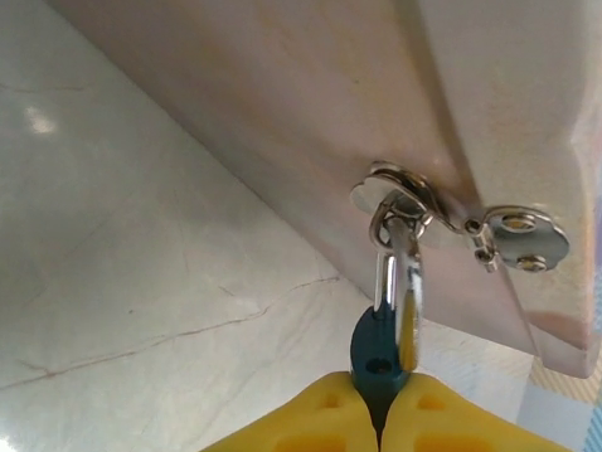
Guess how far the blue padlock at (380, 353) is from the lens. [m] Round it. Approx. 0.08 metres.
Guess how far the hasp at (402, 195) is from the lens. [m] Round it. Approx. 0.08 metres.
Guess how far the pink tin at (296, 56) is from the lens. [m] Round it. Approx. 0.06 metres.
